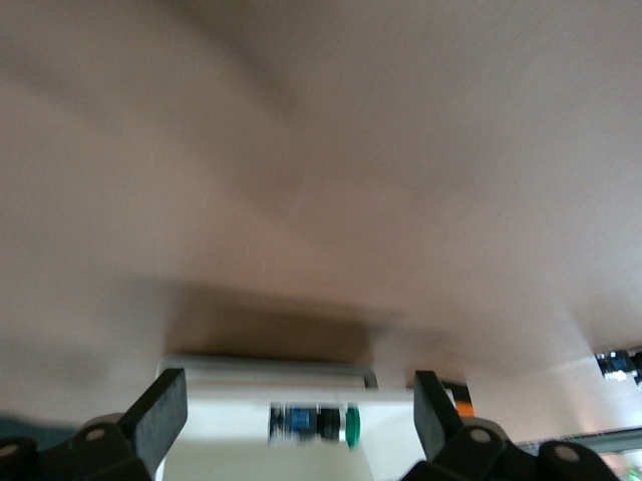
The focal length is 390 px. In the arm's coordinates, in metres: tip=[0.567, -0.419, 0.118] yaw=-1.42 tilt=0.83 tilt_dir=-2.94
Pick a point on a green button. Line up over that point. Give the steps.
Green button: pixel (319, 424)
Spot straight below the gripper: (293, 186)
Error right in the image: about 0.001 m
Error up in the image: about -0.371 m
Image right, in the arm's axes = (cos(yaw), sin(yaw)) = (cos(-1.42), sin(-1.42)) = (0.150, -0.989)
Image up, in the arm's axes = (-sin(yaw), cos(yaw)) = (0.989, 0.150)
Move = error right * image right + error up * image up = 0.001 * (0.150, -0.989) + (-0.371) * (0.989, 0.150) = (-0.367, -0.057) m
Target = tip + move = (0.567, -0.419) + (-0.367, -0.057) = (0.200, -0.476) m
Length of the move = sqrt((-0.367)^2 + (-0.057)^2) = 0.371 m
Lined up to begin with (within 0.02 m)? 0.371 >= 0.02, so no
